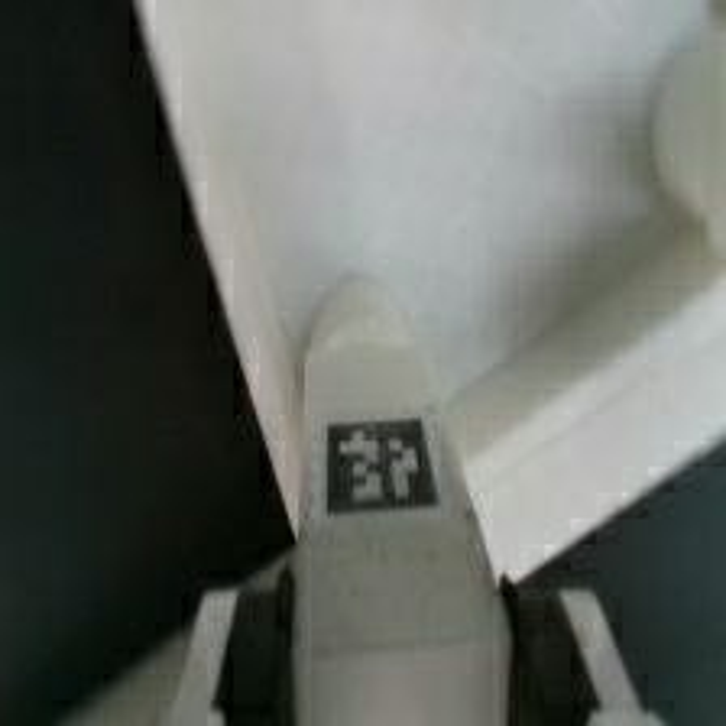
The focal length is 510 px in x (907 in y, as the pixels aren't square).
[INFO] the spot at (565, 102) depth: 15.4 centimetres
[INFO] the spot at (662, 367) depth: 14.3 centimetres
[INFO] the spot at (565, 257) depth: 16.2 centimetres
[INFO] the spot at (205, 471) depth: 17.0 centimetres
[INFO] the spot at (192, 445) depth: 16.8 centimetres
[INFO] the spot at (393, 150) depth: 15.3 centimetres
